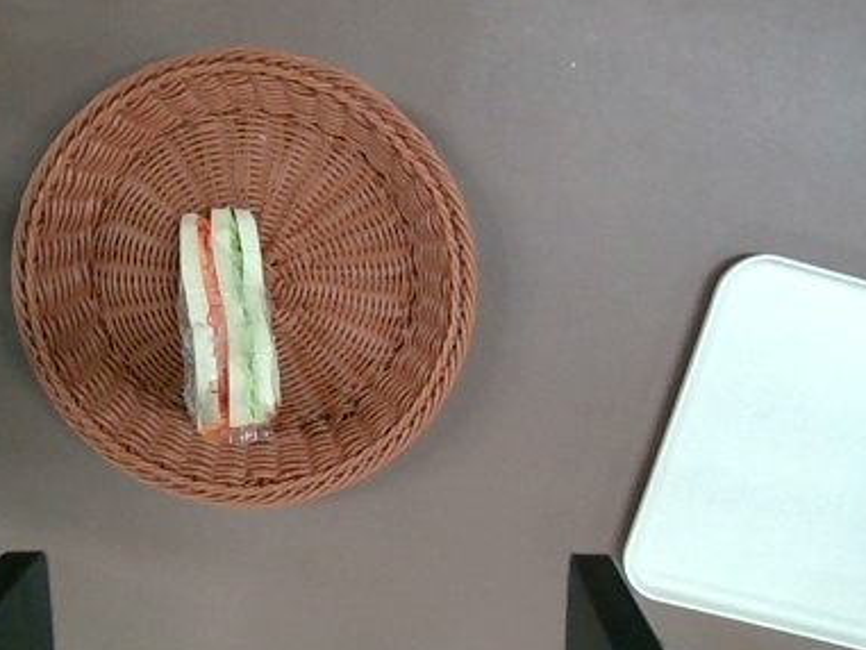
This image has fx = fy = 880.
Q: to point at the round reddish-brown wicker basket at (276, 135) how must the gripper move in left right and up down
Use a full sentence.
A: To aim the arm at the round reddish-brown wicker basket, jog it 54 millimeters to the left and 80 millimeters up.
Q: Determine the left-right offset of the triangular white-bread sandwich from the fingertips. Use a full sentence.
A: To be in line with the triangular white-bread sandwich, the fingertips should slide 74 millimeters to the left.
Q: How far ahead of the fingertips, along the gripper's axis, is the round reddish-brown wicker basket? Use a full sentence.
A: Projected onto the approach axis, the distance from the fingertips to the round reddish-brown wicker basket comes to 434 millimeters.
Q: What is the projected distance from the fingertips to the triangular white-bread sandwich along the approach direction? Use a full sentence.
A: Along the tool axis, the triangular white-bread sandwich sits beyond the tool tip by 350 millimeters.
